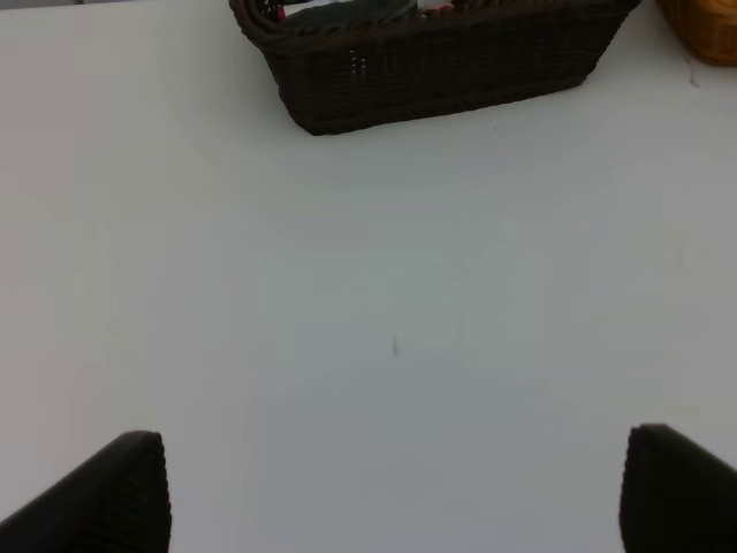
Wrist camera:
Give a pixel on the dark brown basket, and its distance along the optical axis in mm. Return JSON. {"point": [438, 68], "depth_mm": 479}
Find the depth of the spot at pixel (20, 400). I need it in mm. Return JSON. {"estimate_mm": 382}
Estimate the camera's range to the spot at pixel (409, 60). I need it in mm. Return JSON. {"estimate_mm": 465}
